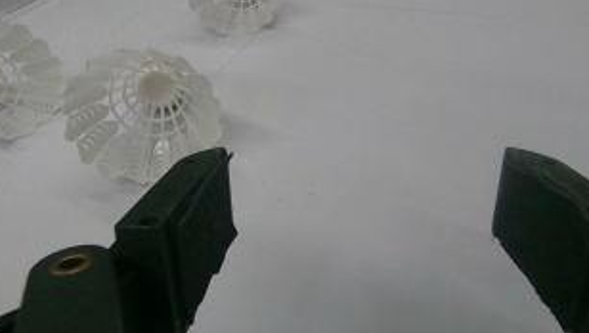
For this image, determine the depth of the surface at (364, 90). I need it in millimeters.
The camera is 224 millimeters from the surface at (364, 90).
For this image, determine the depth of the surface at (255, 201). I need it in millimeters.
The camera is 181 millimeters from the surface at (255, 201).
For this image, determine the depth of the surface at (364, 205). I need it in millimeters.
The camera is 169 millimeters from the surface at (364, 205).
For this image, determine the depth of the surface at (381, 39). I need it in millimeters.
The camera is 259 millimeters from the surface at (381, 39).
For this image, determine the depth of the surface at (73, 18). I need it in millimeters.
The camera is 359 millimeters from the surface at (73, 18).
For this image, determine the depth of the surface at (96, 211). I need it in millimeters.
The camera is 193 millimeters from the surface at (96, 211).
